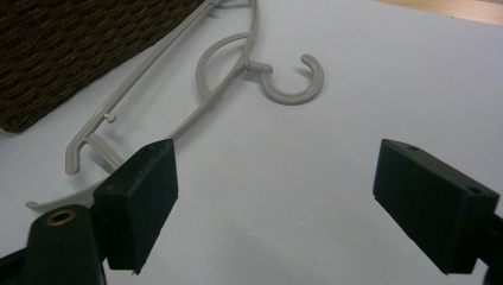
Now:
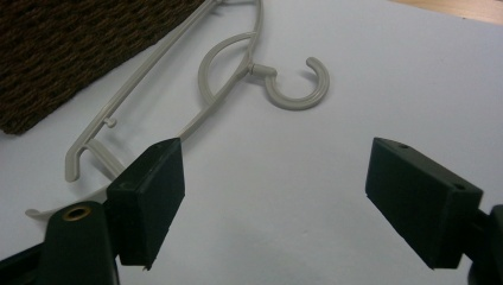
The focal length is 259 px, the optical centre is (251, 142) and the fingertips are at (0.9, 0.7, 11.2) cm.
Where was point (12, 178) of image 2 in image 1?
[12, 173]
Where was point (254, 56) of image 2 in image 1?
[251, 55]
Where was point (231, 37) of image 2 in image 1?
[227, 37]
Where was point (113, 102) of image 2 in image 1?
[111, 100]
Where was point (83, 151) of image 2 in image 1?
[83, 145]
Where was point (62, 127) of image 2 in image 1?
[62, 124]
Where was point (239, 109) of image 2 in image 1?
[236, 105]
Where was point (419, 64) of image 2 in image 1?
[411, 61]
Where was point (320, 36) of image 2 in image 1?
[315, 35]
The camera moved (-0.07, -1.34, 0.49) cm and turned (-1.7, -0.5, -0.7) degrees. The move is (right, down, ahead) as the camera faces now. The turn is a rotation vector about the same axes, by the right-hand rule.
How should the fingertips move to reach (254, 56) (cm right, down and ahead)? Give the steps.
In image 1: (251, 55)
Lens distortion: small
With the camera's turn undone = (251, 55) rotated by (1.7, 0.5, 0.7) degrees = (254, 46)
Disparity in y = 46 − 56 = -10 px
Pixels from centre = 46 − 142 = -96 px
Depth = (focal length × move down − pixels from centre × move ahead) ÷ disparity = (259 × (-1.34) − (-96) × 0.49) ÷ (-10) = (-347.06 − (-47.04)) ÷ (-10) = -300.02 ÷ (-10) = 30.0 cm
Right of the camera = (x − centre x) × depth ÷ focal length = (254 − 251) × 30.0 ÷ 259 = 0.3 cm
Down from the camera = (y − centre y) × depth ÷ focal length = (56 − 142) × 30.0 ÷ 259 = -10.0 cm
Offset = (right, down, depth) − fingertips = (0.3, -10.0, 30.0) − (0.9, 0.7, 11.2) = (-0.6, -10.7, 18.8) cm
Is that point where the fingertips would close? no
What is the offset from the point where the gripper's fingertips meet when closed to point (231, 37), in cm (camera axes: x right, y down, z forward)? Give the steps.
In image 1: (227, 37)
Lens distortion: small
With the camera's turn undone = (227, 37) rotated by (1.7, 0.5, 0.7) degrees = (230, 28)
Disparity in y = 28 − 37 = -9 px, too small to triangulate
Depth by eye ≈ 31.5 cm
Right of the camera = (x − centre x) × depth ÷ focal length = (231 − 251) × 31.5 ÷ 259 = -2.4 cm
Down from the camera = (y − centre y) × depth ÷ focal length = (37 − 142) × 31.5 ÷ 259 = -12.8 cm
Offset = (right, down, depth) − fingertips = (-2.4, -12.8, 31.5) − (0.9, 0.7, 11.2) = (-3.3, -13.5, 20.3) cm
Is that point where the fingertips would close? no
